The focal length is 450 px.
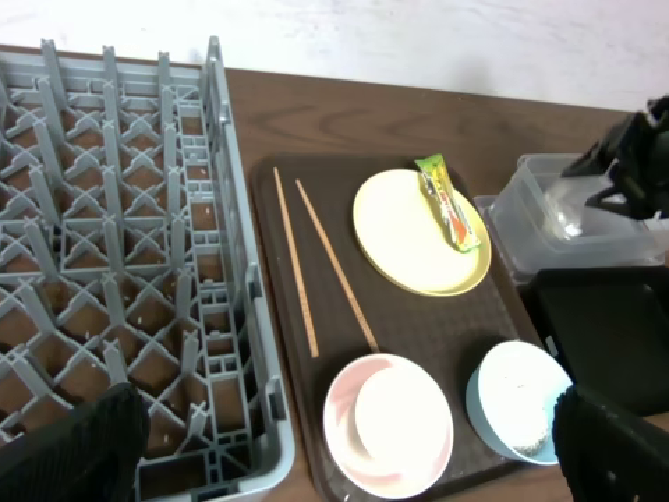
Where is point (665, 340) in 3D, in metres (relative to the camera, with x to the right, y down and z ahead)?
(0.456, 0.124, 0.606)

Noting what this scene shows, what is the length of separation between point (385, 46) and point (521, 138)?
0.288 m

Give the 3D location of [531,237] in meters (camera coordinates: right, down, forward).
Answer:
(0.246, -0.017, 0.558)

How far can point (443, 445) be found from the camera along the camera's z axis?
39.8 cm

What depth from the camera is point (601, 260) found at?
60.7 centimetres

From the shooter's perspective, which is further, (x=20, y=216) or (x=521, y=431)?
(x=521, y=431)

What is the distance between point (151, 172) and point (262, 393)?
0.287 metres

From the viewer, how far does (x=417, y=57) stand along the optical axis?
27.73 inches

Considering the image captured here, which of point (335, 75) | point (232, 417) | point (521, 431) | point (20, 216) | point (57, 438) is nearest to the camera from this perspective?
point (57, 438)

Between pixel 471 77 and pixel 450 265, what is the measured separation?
0.387 metres

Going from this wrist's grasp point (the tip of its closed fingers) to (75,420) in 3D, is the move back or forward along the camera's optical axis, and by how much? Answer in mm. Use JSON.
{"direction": "back", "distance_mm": 21}

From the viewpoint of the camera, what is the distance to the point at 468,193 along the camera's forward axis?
2.100ft

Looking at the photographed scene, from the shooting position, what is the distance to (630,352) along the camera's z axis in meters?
0.576

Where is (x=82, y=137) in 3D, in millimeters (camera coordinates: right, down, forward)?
(-275, -124, 497)

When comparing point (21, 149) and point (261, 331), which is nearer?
point (261, 331)

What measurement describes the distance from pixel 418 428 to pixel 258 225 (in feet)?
0.893

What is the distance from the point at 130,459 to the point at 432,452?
14.08 inches

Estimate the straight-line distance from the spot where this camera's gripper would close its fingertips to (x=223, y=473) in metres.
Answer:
0.317

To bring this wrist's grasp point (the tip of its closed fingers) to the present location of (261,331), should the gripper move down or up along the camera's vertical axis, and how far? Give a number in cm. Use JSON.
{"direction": "down", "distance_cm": 2.7}

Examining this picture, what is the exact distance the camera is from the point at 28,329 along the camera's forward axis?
38.5 cm

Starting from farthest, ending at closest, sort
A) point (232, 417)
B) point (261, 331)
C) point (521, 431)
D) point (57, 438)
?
point (521, 431), point (232, 417), point (261, 331), point (57, 438)

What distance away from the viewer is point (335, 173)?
0.585 metres

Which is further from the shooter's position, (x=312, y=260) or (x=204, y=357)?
(x=312, y=260)

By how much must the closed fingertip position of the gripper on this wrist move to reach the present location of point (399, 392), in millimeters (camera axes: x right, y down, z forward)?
(54, 87, 290)

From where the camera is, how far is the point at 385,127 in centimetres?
67.8

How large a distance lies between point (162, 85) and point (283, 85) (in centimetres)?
19.3

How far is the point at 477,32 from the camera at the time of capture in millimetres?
690
